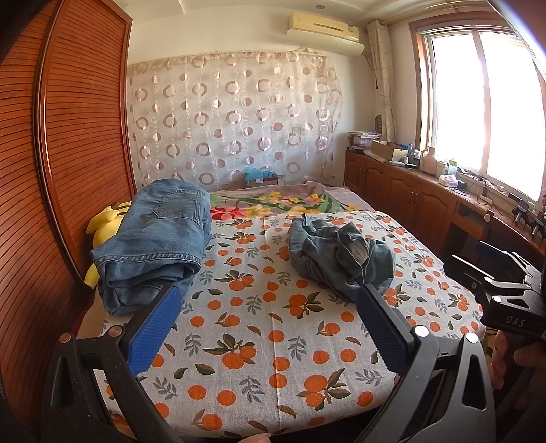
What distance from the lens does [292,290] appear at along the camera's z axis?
1.092 feet

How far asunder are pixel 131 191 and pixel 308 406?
1386 millimetres

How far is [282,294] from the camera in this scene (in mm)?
325

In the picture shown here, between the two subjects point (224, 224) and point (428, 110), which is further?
point (428, 110)

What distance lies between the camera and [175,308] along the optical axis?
4.01 inches

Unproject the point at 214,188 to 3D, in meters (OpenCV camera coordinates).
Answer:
(-0.565, -0.426, 2.165)

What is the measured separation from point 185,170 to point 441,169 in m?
2.422

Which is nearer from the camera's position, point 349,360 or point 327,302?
point 349,360

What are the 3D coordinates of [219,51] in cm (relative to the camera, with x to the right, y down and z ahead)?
(-48.0, -175.5, 149.7)

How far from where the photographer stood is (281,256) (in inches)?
16.29

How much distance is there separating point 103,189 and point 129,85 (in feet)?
5.116

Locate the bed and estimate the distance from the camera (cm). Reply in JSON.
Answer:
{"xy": [266, 344], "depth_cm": 24.5}

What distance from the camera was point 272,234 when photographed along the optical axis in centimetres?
48.5

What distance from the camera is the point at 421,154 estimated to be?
58.91 inches

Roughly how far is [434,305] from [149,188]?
2.065ft

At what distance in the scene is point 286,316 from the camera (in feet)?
0.936

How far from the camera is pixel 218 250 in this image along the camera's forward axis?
43.0 centimetres

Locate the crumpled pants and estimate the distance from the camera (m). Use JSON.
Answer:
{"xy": [338, 259], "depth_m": 0.329}

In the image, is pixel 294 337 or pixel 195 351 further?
pixel 294 337
